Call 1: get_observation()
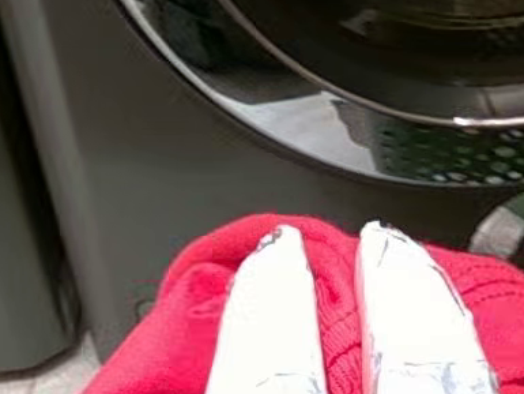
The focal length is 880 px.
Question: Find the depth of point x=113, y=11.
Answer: It's about 0.607 meters away.

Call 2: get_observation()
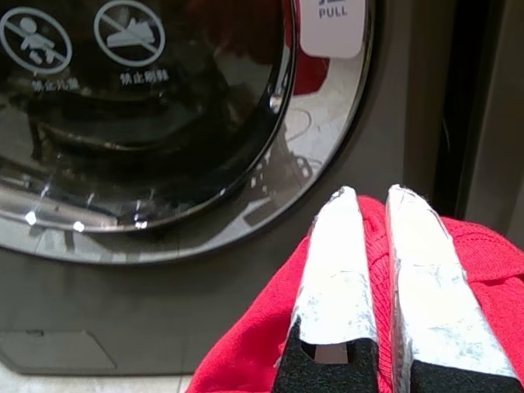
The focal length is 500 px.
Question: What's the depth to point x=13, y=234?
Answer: Maybe 0.578 meters.

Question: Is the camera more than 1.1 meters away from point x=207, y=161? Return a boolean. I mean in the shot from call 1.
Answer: false

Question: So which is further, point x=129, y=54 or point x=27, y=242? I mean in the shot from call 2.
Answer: Point x=27, y=242 lies farther out.

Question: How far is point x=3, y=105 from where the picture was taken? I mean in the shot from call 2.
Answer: Roughly 0.487 meters from the viewpoint.

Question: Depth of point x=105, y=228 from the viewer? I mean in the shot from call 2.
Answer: It's roughly 0.560 meters from the lens.

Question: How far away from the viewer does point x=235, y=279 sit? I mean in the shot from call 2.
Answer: About 0.626 meters from the camera.

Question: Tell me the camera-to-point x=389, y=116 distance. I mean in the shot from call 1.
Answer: About 0.621 meters from the camera.

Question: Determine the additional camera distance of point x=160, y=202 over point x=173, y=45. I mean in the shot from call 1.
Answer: Looks like 0.109 meters.

